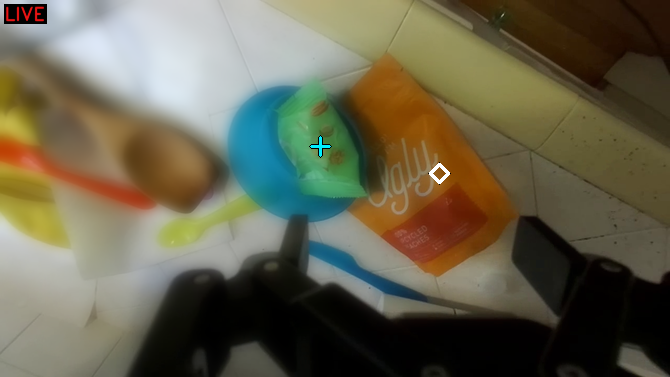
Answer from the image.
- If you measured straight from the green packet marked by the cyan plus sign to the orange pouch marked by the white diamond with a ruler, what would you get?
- ~10.7 centimetres
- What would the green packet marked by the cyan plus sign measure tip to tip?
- ~9.4 centimetres
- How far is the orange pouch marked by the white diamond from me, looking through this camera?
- ~32.8 centimetres
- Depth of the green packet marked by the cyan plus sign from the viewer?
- ~29.7 centimetres
